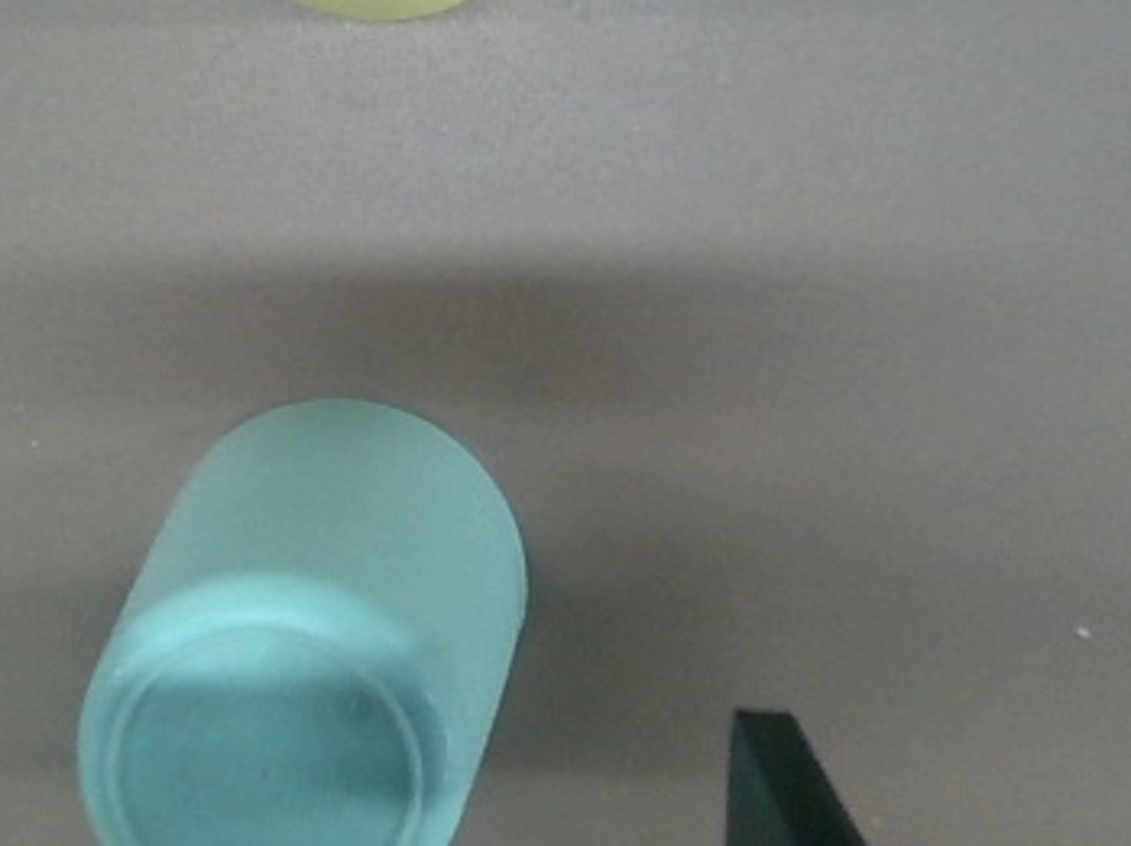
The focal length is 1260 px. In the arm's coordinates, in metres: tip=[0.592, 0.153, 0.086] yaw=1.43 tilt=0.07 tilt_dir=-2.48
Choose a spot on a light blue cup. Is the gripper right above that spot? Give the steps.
Light blue cup: at (299, 675)
Spot straight below the gripper: (377, 719)
Error right in the picture ~ -0.010 m
Error up in the picture ~ 0.007 m
Picture right, in the arm's axes = (cos(yaw), sin(yaw)) = (cos(1.43), sin(1.43)) = (0.140, 0.990)
Picture up, in the arm's axes = (-sin(yaw), cos(yaw)) = (-0.990, 0.140)
Move = error right * picture right + error up * picture up = -0.010 * (0.140, 0.990) + 0.007 * (-0.990, 0.140) = (-0.008, -0.009) m
New position = tip + move = (0.592, 0.153) + (-0.008, -0.009) = (0.584, 0.144) m
Distance to move = sqrt((-0.008)**2 + (-0.009)**2) = 0.012 m
Lined up (within 0.02 m)? 0.012 < 0.02, so yes
